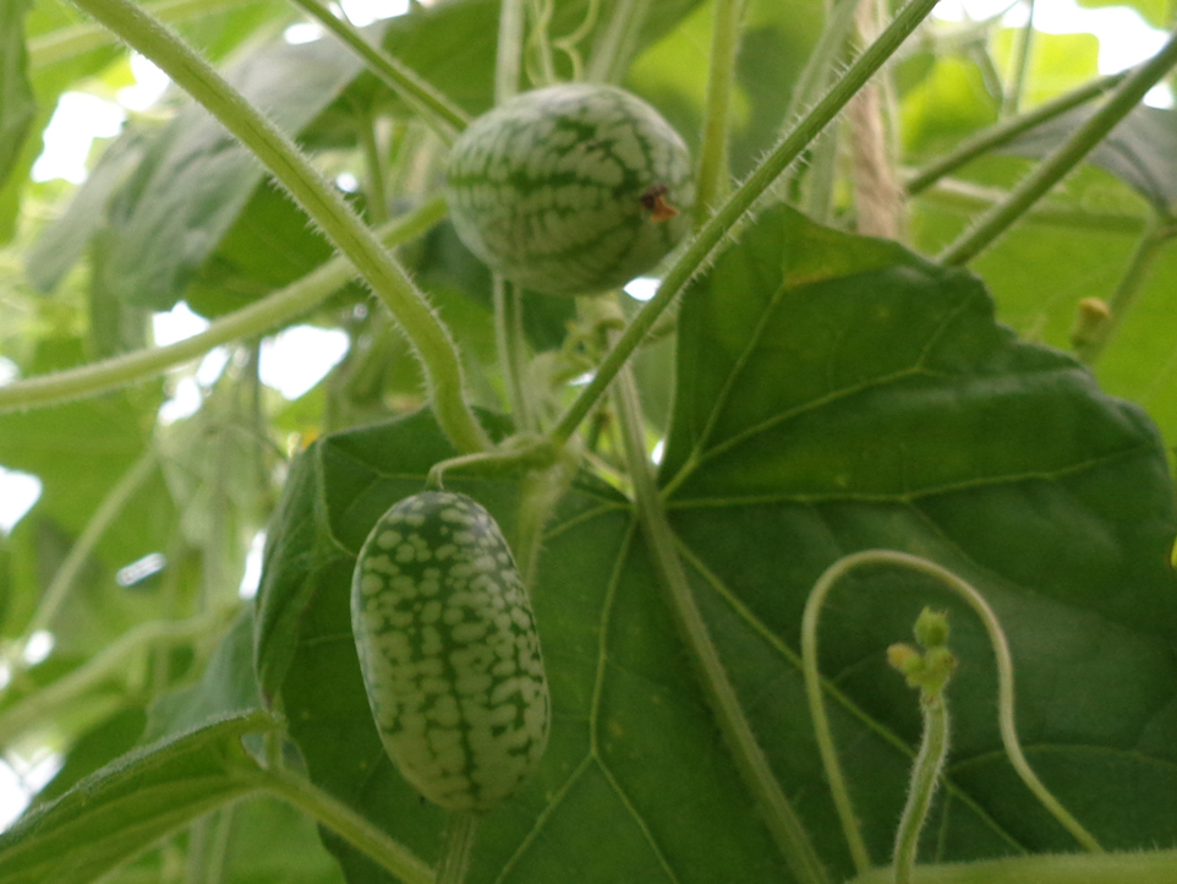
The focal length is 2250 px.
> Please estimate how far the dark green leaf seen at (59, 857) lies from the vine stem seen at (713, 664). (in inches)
Approx. 2.5 in
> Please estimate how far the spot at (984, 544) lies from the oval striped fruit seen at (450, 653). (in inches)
Approx. 2.5 in
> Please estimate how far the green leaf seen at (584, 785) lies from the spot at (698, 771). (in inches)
Approx. 0.4 in
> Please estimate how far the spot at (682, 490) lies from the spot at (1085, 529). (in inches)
Approx. 1.5 in
